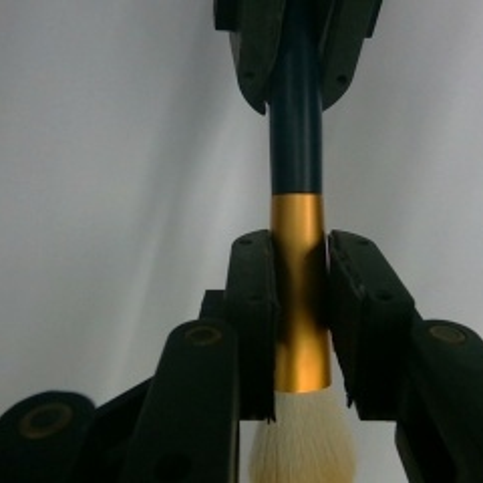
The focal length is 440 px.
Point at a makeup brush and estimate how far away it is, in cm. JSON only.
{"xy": [302, 453], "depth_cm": 7.9}
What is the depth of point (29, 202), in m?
0.144
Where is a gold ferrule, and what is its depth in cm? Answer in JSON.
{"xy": [302, 377], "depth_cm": 8.2}
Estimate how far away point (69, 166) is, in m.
0.146
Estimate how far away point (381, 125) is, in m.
0.169
